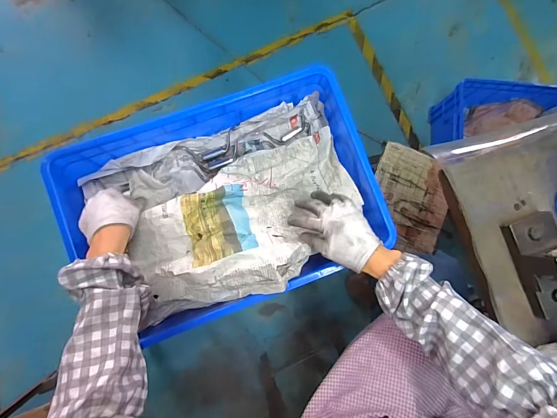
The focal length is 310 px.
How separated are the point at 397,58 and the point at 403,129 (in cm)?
32.9

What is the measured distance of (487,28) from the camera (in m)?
1.309

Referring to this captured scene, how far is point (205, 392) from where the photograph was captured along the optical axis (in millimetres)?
1177

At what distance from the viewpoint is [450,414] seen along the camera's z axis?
54.1cm

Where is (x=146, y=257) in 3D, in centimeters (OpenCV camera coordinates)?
(-22.2, 8.2, 52.3)

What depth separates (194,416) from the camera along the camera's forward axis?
115.9cm

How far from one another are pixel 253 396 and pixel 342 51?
1.410 m

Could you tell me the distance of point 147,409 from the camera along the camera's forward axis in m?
1.122

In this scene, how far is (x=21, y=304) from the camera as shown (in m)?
1.204

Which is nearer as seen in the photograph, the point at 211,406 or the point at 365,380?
the point at 365,380

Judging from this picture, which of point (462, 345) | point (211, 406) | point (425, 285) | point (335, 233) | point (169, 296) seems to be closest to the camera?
point (462, 345)

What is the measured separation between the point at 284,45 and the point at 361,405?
1.274 metres

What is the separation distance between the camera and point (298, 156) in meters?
0.588

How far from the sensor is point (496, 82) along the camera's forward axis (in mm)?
1138

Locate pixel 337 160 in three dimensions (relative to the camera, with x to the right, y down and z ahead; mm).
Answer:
(116, -95, 609)

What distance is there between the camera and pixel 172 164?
626mm

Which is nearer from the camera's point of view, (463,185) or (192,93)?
(463,185)

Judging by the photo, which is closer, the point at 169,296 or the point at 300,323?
the point at 169,296

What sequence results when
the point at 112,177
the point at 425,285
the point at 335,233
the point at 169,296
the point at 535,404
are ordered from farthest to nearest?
the point at 112,177, the point at 169,296, the point at 335,233, the point at 425,285, the point at 535,404

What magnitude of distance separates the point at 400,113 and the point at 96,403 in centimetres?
132.5

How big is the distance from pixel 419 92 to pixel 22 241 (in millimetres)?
1722

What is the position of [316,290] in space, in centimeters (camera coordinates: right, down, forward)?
(14.6, 31.9, 121.3)

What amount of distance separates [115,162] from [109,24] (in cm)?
101.3
